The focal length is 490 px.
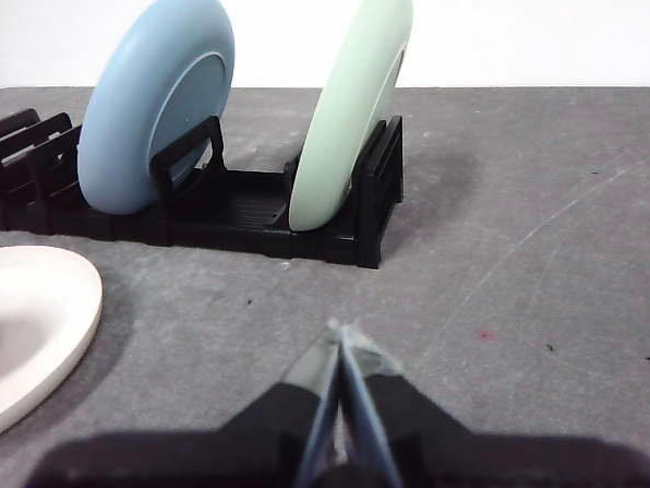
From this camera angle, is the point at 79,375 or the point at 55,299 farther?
the point at 55,299

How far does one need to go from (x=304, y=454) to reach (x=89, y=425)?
240 mm

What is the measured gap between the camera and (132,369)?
0.996 feet

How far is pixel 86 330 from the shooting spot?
0.296m

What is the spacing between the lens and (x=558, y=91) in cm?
66.1

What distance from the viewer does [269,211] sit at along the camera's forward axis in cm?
44.9

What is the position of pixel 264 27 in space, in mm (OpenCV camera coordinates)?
(-93, -333, 763)

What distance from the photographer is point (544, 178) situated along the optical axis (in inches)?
18.03

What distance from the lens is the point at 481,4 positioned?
2.170 ft

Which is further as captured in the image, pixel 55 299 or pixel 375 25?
pixel 55 299

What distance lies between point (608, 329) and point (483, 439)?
28.1 centimetres

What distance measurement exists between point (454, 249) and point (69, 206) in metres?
0.350

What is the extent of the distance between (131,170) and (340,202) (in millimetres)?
156

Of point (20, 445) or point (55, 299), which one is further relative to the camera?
point (55, 299)

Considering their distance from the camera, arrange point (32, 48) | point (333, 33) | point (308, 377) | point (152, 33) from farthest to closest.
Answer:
point (32, 48) → point (333, 33) → point (152, 33) → point (308, 377)

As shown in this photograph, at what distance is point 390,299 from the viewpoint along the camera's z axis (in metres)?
0.334

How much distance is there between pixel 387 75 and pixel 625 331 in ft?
0.696

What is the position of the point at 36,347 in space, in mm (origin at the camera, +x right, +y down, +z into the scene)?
(-183, 66, 321)

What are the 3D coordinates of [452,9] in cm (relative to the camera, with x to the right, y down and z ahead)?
(17.5, -32.3, 67.4)

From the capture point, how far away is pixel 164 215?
0.408 meters

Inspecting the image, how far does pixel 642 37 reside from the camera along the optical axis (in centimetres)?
62.7

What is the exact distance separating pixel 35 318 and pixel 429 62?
60.2 cm

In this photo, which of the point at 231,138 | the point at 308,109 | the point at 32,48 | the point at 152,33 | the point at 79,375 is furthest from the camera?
the point at 32,48
